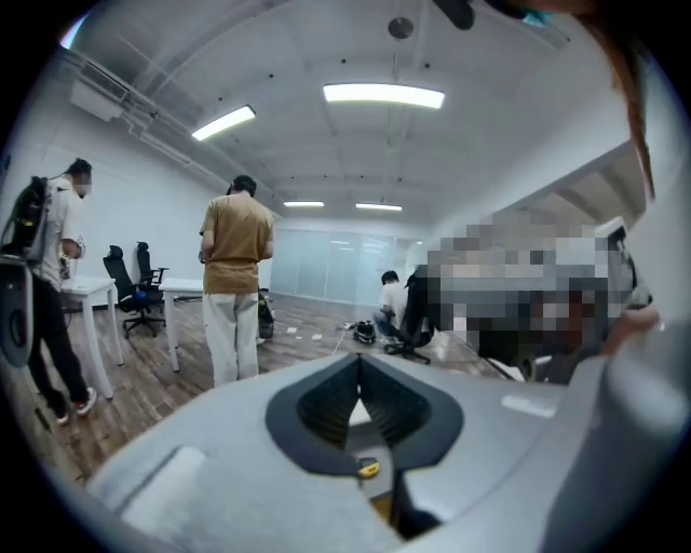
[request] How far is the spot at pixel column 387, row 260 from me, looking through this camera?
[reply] About 468.3 cm.
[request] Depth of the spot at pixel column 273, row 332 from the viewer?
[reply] Looks like 208.5 cm.
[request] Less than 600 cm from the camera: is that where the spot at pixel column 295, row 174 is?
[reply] yes
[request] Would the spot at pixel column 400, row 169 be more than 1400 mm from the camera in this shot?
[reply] yes
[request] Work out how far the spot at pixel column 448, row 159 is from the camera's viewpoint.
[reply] That's 260.2 cm.
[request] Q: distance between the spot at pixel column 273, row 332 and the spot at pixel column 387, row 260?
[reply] It's about 356.5 cm.
